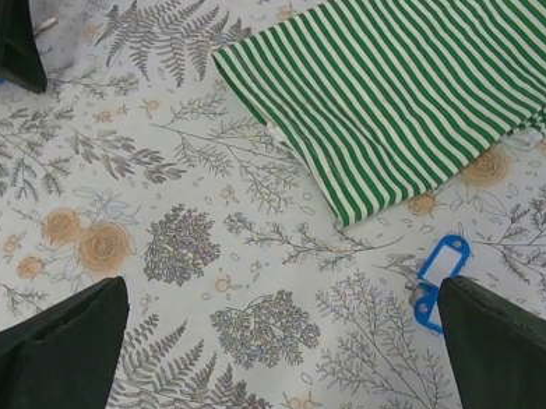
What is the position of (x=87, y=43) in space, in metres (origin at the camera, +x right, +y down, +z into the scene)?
(-0.167, -0.145, 0.499)

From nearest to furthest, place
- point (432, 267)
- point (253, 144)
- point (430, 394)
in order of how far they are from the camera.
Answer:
point (430, 394)
point (432, 267)
point (253, 144)

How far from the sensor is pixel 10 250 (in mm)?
422

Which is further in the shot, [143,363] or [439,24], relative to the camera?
[439,24]

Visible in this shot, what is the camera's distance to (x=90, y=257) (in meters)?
0.411

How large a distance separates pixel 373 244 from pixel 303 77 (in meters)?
0.149

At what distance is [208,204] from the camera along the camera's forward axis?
0.417 meters

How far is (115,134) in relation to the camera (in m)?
0.454

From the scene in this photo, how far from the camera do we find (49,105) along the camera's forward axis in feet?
1.558

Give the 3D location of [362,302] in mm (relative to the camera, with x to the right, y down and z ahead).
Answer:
(61, 67, 372)

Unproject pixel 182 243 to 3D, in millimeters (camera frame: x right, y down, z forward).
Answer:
(-67, 29, 406)

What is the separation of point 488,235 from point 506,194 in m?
0.035

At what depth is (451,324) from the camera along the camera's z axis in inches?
5.49

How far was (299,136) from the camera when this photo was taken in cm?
39.3

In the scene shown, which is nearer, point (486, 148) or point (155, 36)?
point (486, 148)

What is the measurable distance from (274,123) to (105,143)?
0.147 meters

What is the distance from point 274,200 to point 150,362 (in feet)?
0.477

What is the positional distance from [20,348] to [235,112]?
0.369 metres

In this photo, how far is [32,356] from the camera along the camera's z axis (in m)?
0.095

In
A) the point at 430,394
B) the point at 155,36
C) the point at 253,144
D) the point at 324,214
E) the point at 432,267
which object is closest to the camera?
the point at 430,394

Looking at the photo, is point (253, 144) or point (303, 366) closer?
point (303, 366)

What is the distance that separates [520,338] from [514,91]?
1.180 ft

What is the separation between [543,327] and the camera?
0.336 ft
